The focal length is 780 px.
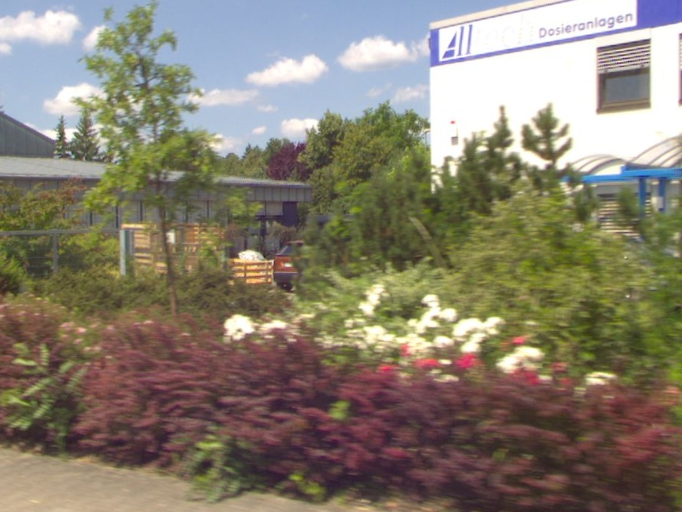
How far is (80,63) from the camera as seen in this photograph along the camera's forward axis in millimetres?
7891

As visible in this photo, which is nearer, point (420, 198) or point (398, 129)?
point (420, 198)

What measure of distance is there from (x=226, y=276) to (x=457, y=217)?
4.01 meters

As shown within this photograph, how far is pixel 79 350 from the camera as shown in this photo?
5.66 m

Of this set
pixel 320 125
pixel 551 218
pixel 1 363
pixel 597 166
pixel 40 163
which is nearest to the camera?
pixel 1 363

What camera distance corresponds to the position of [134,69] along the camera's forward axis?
7734mm

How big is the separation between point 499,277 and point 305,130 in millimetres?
39826

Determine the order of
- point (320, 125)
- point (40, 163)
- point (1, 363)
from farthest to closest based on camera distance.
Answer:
point (320, 125) > point (40, 163) > point (1, 363)

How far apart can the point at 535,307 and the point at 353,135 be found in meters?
37.0

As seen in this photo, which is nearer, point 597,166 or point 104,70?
point 104,70

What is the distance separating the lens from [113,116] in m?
7.64

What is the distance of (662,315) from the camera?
608 cm

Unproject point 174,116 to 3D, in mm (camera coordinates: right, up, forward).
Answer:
(-1799, 1442, 8239)

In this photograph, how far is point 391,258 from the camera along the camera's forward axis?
852cm

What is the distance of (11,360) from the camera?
5.30 m

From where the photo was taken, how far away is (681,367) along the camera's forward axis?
6.35m

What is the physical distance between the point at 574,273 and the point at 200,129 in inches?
132

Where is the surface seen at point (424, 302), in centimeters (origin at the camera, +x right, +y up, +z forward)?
(72, -39, 703)

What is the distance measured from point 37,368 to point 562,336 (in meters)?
3.77

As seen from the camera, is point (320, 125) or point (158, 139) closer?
point (158, 139)

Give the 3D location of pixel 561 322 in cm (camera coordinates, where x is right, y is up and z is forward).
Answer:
(156, -45, 572)

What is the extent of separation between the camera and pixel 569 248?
6092 mm

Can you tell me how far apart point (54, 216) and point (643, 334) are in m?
16.8
